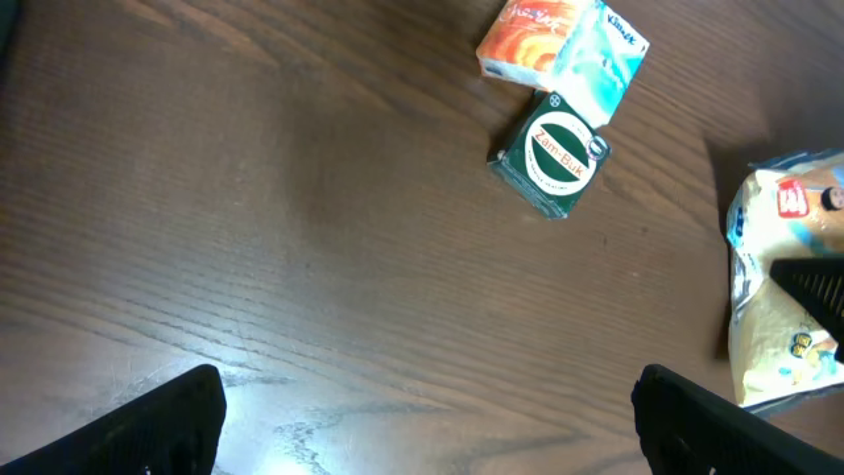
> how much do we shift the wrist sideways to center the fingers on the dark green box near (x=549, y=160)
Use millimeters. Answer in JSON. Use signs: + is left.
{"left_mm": -83}
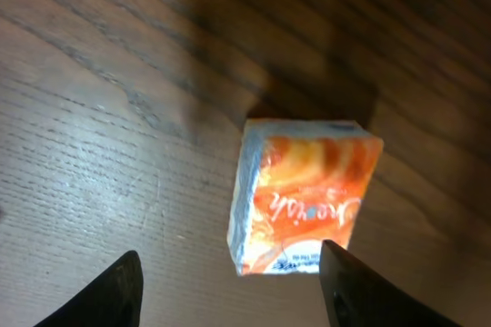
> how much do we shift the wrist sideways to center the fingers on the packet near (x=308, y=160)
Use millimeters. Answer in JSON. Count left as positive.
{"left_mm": -32}
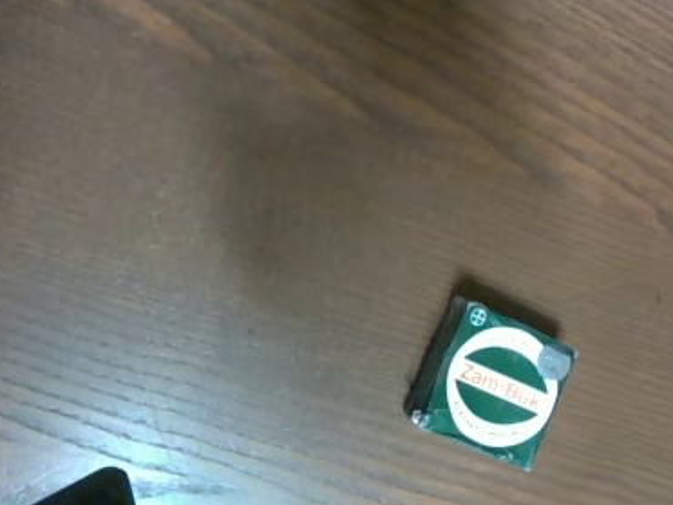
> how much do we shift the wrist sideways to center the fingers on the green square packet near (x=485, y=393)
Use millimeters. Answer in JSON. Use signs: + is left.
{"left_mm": -34}
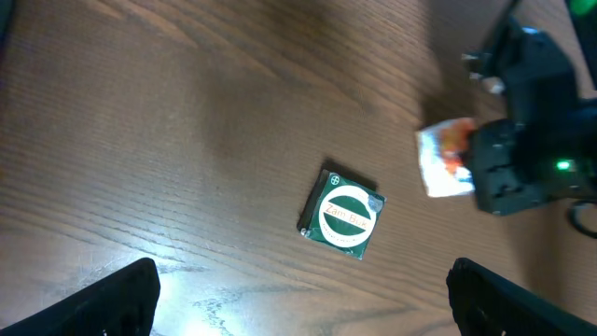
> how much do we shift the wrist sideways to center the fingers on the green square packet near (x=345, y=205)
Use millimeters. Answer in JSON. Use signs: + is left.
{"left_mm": -40}
